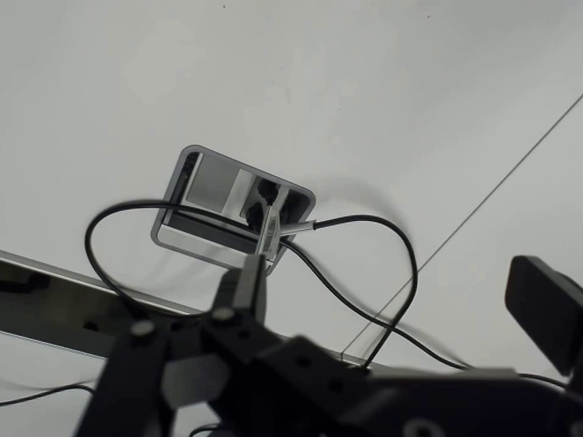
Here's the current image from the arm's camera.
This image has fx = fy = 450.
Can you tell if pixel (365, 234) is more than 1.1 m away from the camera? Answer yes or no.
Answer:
no
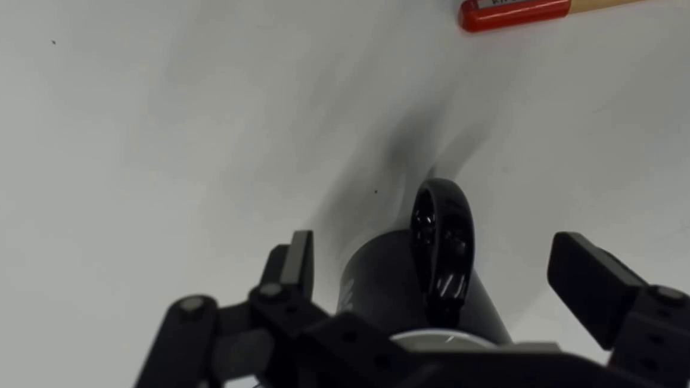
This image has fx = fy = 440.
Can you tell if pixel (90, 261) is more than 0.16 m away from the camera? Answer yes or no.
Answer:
yes
